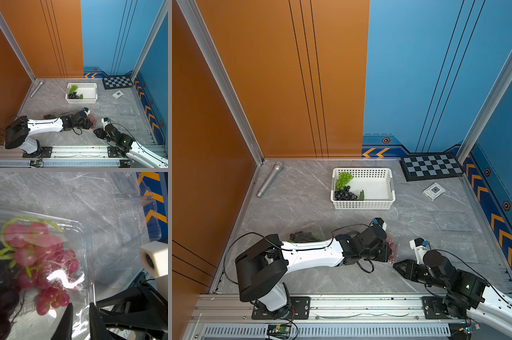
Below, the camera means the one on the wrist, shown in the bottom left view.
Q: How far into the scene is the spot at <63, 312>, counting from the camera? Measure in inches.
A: about 6.6 inches
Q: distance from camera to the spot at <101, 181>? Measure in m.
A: about 0.242 meters
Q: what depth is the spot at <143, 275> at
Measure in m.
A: about 0.347 meters
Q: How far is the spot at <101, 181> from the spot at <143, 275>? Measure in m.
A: about 0.319 meters
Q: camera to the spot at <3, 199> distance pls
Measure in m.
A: about 0.123 meters
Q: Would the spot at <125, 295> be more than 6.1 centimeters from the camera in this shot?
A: yep
